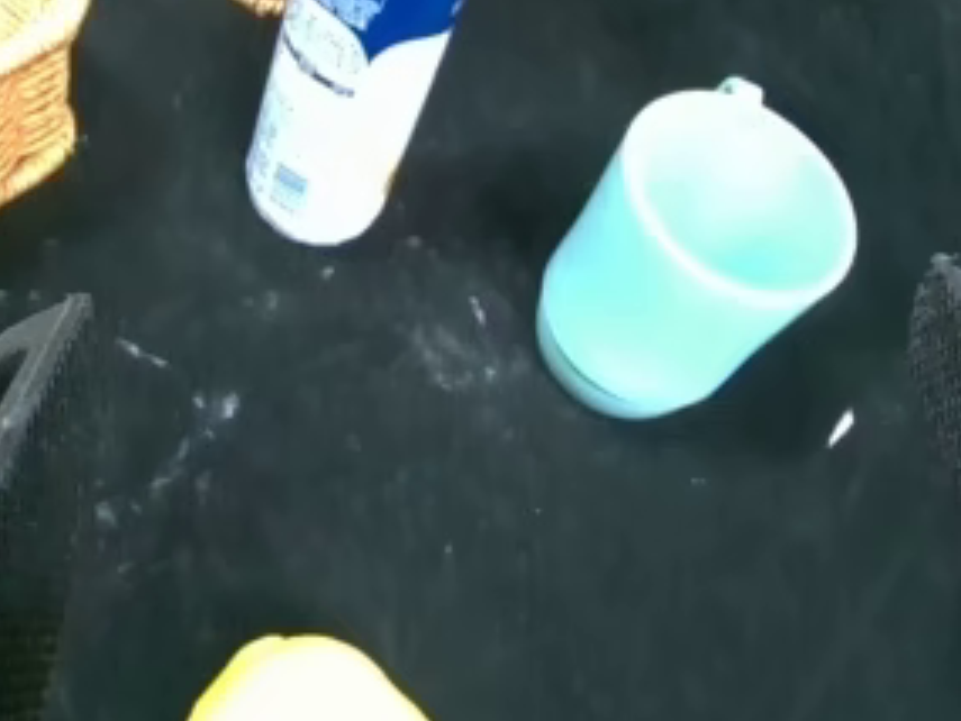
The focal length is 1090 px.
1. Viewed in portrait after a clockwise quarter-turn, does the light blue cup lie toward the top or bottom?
Bottom.
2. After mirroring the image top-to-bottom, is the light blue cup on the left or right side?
Right.
